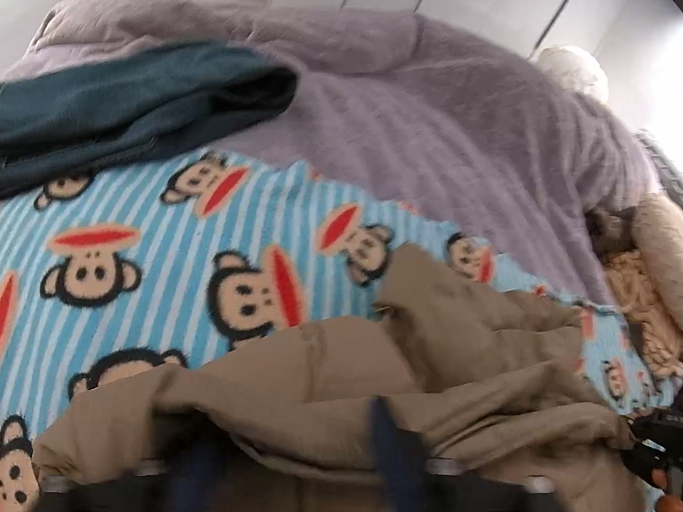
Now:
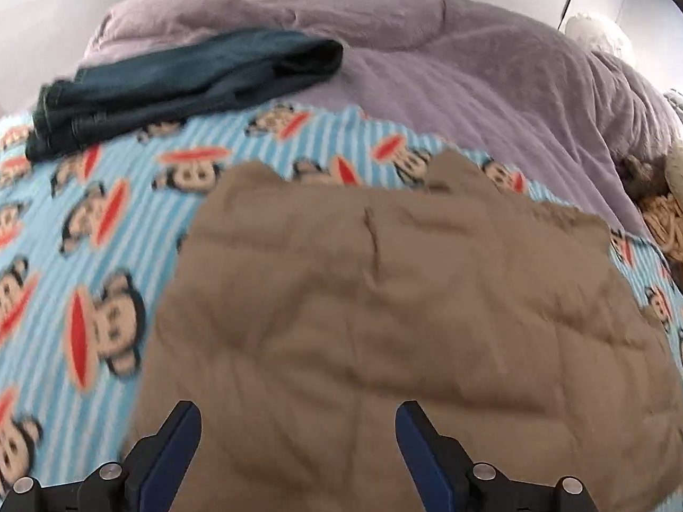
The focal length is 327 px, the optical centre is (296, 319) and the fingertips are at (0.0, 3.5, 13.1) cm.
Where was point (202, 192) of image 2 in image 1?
[98, 304]
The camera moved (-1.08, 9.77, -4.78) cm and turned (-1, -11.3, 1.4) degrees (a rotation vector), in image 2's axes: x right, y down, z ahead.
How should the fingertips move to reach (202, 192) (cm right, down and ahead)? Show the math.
In image 1: (98, 304)
Lens distortion: too large to triangulate
Depth by eye: about 25.7 cm
Right of the camera: about -8.0 cm
Down from the camera: about -10.8 cm
Offset = (right, down, depth) - fingertips = (-8.0, -10.8, 25.7) - (0.0, 3.5, 13.1) = (-8.0, -14.3, 12.6) cm
Between the fingers? no
